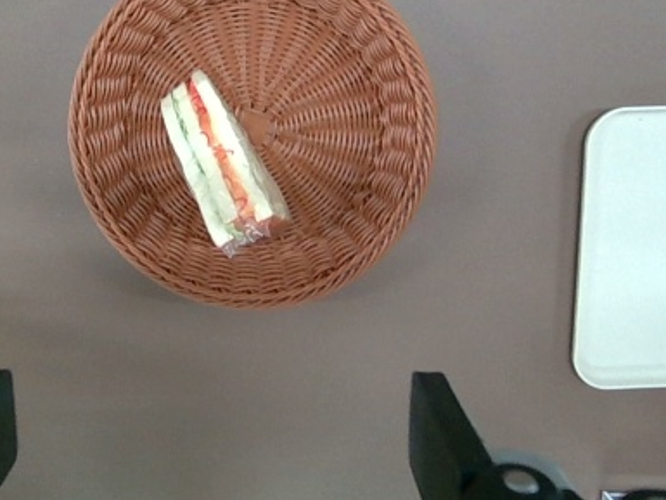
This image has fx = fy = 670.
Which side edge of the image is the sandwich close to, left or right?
left
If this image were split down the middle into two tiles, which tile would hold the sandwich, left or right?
left
